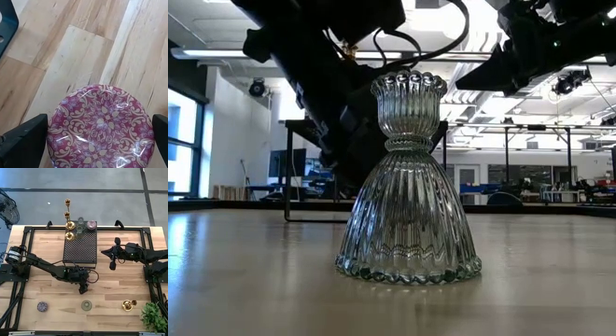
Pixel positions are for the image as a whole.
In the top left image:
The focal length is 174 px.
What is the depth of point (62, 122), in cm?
9.3
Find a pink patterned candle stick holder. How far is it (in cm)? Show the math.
Location: (99, 135)
Opposite edges: (47, 137), (153, 137)
Apparent span = 153 - 47 = 106 px
True span ≈ 5.7 cm
Distance from the camera = focal length × true span / apparent span = 174 × 5.7 / 106 = 9.4 cm
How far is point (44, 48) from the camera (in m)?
0.141
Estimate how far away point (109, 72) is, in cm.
14.1
